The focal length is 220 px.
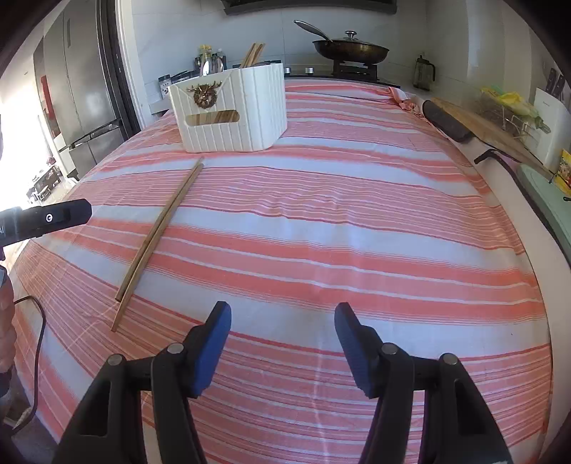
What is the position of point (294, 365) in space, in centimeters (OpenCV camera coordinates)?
(0.7, 6.7, 11.1)

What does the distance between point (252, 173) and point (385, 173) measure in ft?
0.518

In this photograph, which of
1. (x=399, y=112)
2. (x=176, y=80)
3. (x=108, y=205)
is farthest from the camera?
(x=176, y=80)

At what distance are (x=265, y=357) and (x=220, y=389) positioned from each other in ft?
0.110

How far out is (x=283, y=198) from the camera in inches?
8.25

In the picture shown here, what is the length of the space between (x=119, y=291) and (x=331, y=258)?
0.174m

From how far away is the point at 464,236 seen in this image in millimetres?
159

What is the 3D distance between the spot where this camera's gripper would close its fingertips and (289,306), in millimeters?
9

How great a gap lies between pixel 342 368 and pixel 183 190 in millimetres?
233

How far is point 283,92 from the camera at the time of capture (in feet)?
0.947

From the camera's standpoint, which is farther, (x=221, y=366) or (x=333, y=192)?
(x=333, y=192)

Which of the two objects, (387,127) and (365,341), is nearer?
(365,341)

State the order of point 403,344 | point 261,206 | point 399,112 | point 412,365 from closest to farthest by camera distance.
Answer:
point 412,365, point 403,344, point 261,206, point 399,112

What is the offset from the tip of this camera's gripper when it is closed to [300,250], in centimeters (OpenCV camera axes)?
(1.3, -3.4, 3.7)

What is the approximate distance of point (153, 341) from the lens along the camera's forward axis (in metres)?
0.120

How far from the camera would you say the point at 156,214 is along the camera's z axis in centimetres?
21.1

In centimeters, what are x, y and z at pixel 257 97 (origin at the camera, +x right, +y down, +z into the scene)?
(-3.0, -18.9, 23.0)

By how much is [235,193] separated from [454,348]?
0.240 meters

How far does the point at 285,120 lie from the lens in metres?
0.325

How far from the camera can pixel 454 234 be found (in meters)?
0.162

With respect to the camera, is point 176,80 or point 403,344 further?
point 176,80

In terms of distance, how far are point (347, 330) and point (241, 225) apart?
0.424 feet

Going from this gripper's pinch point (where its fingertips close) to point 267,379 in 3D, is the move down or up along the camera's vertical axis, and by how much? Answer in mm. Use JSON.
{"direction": "down", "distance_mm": 38}

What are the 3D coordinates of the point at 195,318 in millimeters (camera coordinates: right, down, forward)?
(-57, 48, 133)

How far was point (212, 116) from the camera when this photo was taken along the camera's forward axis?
25.6cm

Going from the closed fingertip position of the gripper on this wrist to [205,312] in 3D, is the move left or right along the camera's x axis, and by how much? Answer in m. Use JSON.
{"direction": "left", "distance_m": 0.052}

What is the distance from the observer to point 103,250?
7.23 inches
